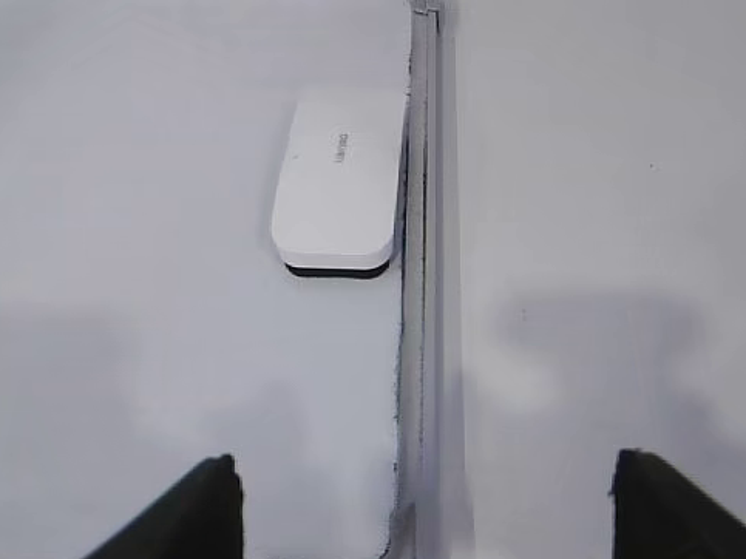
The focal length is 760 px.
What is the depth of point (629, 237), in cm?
41.1
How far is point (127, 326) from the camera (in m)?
0.367
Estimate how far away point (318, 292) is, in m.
0.381
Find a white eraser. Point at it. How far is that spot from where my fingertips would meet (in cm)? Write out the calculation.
Where the fingertips would meet: pixel (424, 501), depth: about 12.1 cm
White eraser: pixel (340, 173), depth: about 38.5 cm
Ahead = object depth - fingertip depth = 38.5 - 12.1 = 26.4 cm
Right of the fingertips: about -4.5 cm
Down from the fingertips: about -11.1 cm
Distance = sqrt(ahead^2 + right^2 + down^2) = sqrt(26.4^2 + (-4.5)^2 + (-11.1)^2) = 29.0 cm
